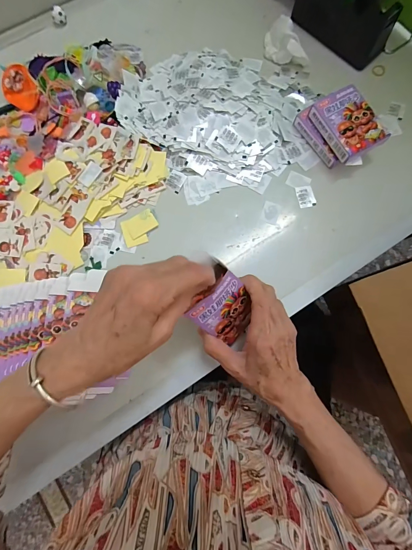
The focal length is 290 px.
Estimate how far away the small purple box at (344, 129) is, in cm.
39.6
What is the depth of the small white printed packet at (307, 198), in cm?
41.6
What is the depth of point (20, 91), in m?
0.410
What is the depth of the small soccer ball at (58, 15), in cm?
47.3
